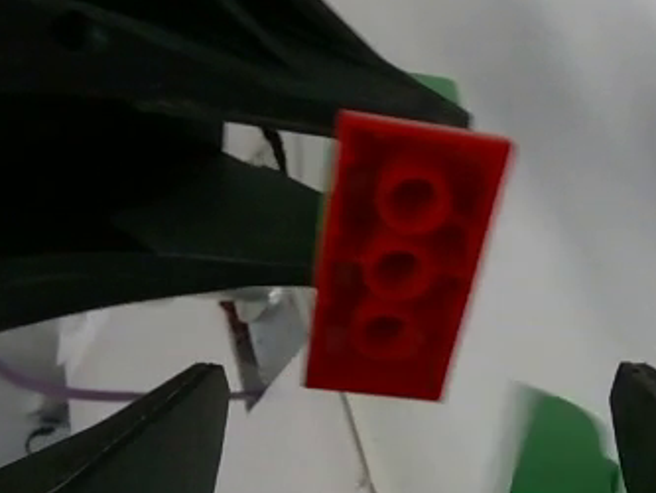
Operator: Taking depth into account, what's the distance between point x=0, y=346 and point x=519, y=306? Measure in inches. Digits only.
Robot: 44.4
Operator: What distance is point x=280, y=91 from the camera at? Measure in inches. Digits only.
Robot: 6.4
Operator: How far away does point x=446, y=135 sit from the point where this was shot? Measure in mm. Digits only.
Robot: 139
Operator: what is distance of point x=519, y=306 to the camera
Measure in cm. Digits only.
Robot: 42.5
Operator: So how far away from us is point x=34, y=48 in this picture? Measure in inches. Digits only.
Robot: 6.1
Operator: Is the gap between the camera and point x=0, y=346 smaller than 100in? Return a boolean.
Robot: true
